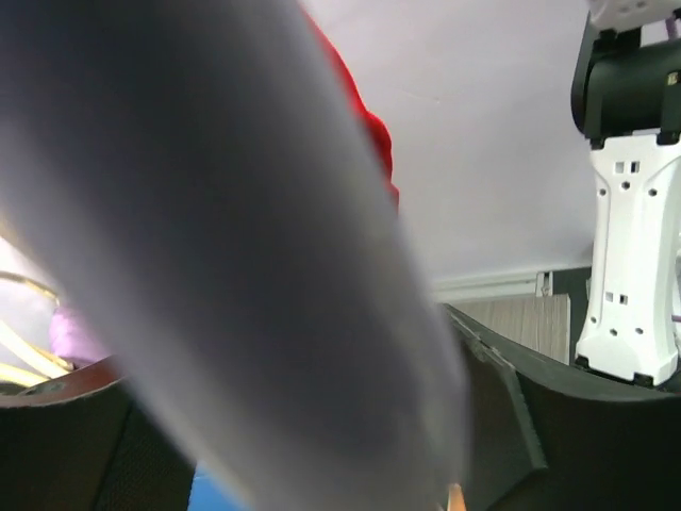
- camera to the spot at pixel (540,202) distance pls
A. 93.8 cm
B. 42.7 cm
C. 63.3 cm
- C
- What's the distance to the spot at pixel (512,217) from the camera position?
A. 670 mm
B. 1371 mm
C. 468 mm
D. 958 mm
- A
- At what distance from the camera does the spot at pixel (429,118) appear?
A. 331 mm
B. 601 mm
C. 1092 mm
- B
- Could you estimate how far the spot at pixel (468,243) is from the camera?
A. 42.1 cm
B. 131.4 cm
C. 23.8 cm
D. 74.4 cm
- D
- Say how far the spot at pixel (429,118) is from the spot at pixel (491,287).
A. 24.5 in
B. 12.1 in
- B
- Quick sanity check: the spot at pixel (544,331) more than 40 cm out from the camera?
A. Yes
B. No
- A
